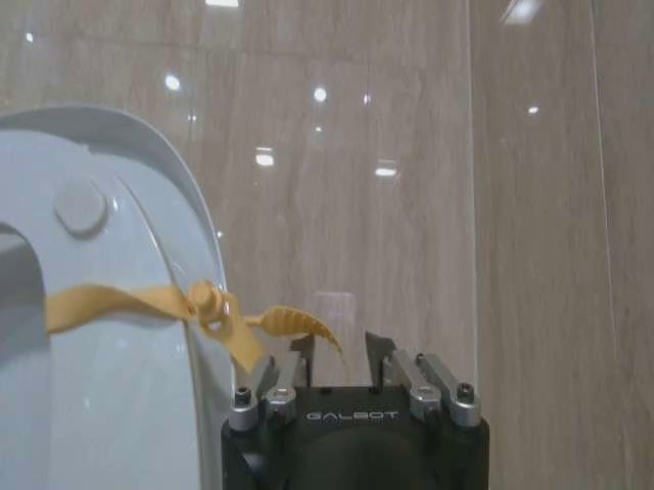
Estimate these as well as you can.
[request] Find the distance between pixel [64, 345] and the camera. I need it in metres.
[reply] 0.173 m.
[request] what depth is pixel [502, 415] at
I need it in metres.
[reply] 0.409 m.
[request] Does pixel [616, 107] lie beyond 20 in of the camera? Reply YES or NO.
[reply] NO.
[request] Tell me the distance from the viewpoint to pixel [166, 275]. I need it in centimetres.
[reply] 19.3 cm.
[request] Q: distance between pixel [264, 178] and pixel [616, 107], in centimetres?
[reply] 41.4 cm.
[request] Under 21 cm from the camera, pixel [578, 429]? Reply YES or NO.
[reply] NO.
